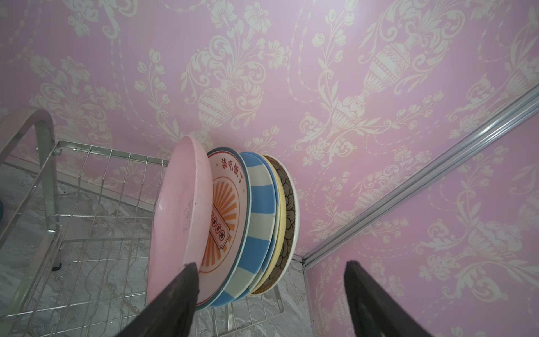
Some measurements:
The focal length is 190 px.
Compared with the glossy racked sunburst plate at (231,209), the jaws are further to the right in the image.
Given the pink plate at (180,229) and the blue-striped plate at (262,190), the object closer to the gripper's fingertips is the blue-striped plate.
